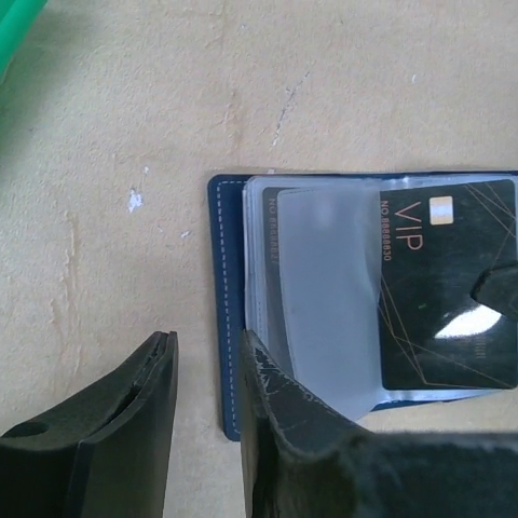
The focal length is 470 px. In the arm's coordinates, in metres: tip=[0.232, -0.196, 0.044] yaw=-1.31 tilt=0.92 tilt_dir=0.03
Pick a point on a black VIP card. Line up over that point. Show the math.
Black VIP card: pixel (447, 340)
Spot straight below the gripper: (185, 332)
Offset right in the picture ≈ 0.106 m
Offset up in the picture ≈ -0.005 m
Picture right, in the arm's axes = (cos(yaw), sin(yaw)) = (cos(-1.31), sin(-1.31)) = (0.258, -0.966)
Picture up, in the arm's axes = (-sin(yaw), cos(yaw)) = (0.966, 0.258)
Move = offset right × picture right + offset up × picture up = 0.106 × (0.258, -0.966) + (-0.005) × (0.966, 0.258) = (0.023, -0.104) m
Target = tip + move = (0.232, -0.196) + (0.023, -0.104) = (0.255, -0.300) m
Length of the move = √(0.023² + (-0.104)²) = 0.107 m
Already lined up (within 0.02 m)? 0.107 ≥ 0.02, so no
